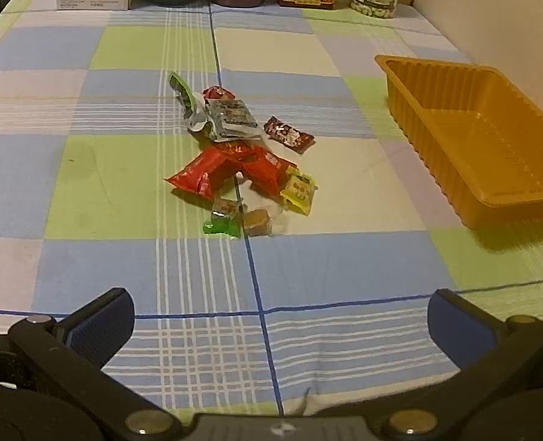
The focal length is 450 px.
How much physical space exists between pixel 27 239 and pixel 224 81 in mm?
332

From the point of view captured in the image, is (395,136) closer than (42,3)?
Yes

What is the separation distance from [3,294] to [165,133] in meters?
0.245

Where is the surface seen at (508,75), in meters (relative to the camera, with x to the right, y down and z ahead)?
(0.394, -0.234, 0.648)

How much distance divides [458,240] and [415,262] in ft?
0.206

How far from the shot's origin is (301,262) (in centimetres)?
37.6

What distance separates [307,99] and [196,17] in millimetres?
294

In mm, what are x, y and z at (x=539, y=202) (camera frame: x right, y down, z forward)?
(255, -13, 377)

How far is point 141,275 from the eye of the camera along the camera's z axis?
13.48 inches

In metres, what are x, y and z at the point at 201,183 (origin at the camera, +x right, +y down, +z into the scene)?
(-0.062, -0.032, 0.394)

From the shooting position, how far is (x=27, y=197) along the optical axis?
0.375m

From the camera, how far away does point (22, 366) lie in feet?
0.276

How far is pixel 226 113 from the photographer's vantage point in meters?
0.454

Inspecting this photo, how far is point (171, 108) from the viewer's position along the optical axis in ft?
1.652

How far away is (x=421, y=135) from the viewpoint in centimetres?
47.6

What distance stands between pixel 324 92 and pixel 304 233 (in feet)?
0.848

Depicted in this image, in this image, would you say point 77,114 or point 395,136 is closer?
point 77,114

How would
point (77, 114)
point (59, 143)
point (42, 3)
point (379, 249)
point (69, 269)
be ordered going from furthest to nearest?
point (42, 3) → point (77, 114) → point (59, 143) → point (379, 249) → point (69, 269)

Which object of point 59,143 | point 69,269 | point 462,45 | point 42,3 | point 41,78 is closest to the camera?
point 69,269

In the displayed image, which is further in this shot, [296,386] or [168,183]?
[168,183]

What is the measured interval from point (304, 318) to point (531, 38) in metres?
0.574

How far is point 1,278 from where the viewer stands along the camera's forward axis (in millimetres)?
313

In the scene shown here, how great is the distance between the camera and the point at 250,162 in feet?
1.405
